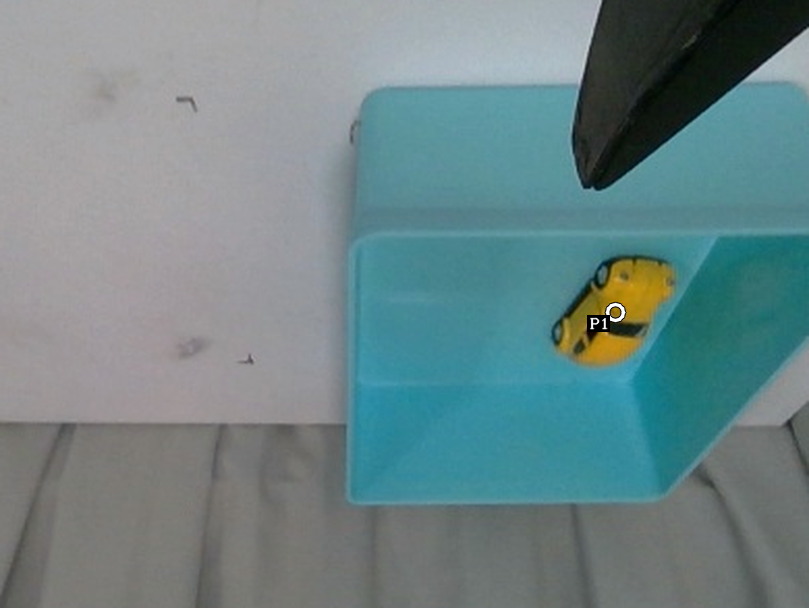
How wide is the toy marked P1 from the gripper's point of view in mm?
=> approximately 46 mm
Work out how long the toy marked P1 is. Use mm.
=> approximately 83 mm
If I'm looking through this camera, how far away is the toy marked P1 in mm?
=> approximately 513 mm
